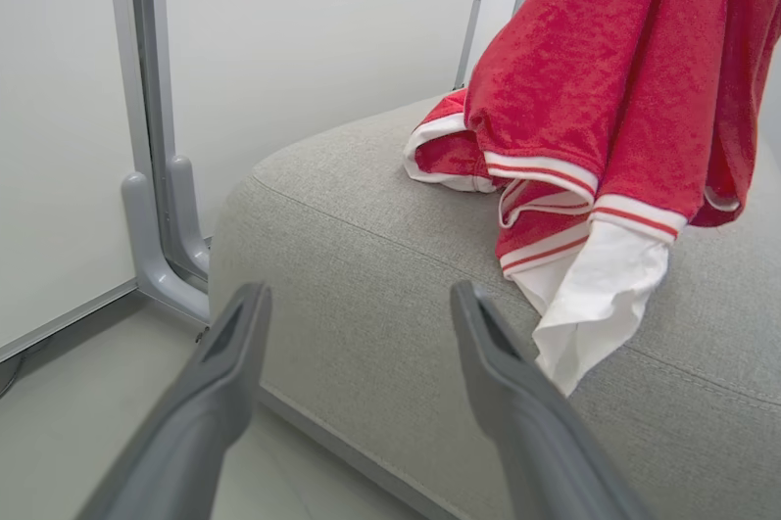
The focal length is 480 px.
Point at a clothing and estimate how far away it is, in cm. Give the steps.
Pixel: (593, 91)
Opposite edges: (519, 9), (746, 195)
Apparent size = √((746 − 519)² + (195 − 9)²) = 293 px
Actual size ≈ 18.3 cm
Distance = focal length × actual size ÷ apparent size = 480 × 18.3 ÷ 293 = 30.0 cm
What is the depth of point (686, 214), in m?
0.253
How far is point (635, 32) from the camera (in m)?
0.267
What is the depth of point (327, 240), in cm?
40.9
